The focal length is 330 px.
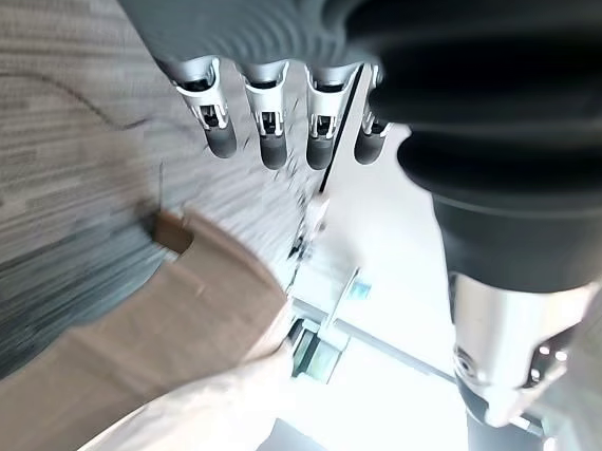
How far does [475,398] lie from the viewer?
0.506 feet

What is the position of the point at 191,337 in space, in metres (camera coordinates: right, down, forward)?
(-0.230, 0.238, 0.710)

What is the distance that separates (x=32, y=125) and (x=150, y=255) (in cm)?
55.1

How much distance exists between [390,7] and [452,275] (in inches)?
3.38

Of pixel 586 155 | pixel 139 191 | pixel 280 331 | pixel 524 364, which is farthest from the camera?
pixel 139 191

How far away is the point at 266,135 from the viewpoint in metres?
0.161

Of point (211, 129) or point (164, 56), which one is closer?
point (164, 56)

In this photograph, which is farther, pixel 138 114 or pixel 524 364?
pixel 138 114

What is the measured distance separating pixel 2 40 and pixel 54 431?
0.657 m

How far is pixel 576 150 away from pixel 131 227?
3.699 ft

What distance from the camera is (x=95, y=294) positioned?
1.012m

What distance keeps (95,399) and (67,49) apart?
26.41 inches

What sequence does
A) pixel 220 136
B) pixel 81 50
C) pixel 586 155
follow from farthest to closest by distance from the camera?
pixel 81 50
pixel 220 136
pixel 586 155

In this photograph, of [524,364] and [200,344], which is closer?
[524,364]

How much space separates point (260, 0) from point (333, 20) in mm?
15

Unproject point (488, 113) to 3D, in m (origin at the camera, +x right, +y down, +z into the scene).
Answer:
(0.035, -0.021, 0.060)

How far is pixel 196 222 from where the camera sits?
3.387ft

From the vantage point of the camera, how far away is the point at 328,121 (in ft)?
0.494

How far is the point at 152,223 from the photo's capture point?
111.2cm

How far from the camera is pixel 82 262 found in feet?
3.055

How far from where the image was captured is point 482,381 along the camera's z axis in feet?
0.460

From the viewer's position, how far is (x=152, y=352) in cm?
65.9

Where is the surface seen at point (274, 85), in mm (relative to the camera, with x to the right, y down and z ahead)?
(-10, -54, 129)
